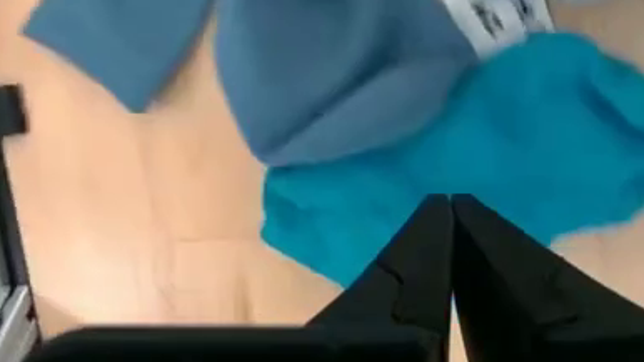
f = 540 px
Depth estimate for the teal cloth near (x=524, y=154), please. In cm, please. About 20.5 centimetres.
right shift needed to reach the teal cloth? Yes.
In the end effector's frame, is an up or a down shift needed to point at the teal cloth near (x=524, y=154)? Down.
